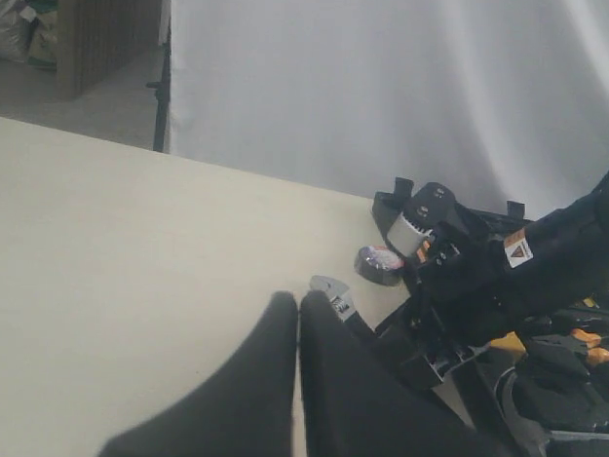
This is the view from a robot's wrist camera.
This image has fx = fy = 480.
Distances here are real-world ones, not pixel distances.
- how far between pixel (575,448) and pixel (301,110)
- 51.8 centimetres
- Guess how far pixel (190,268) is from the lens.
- 43.2 centimetres
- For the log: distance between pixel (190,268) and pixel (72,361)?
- 13.1 centimetres
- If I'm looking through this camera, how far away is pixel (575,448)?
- 32.3 centimetres
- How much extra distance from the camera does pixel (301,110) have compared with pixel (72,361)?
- 37.0 centimetres
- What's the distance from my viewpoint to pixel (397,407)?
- 6.4 centimetres
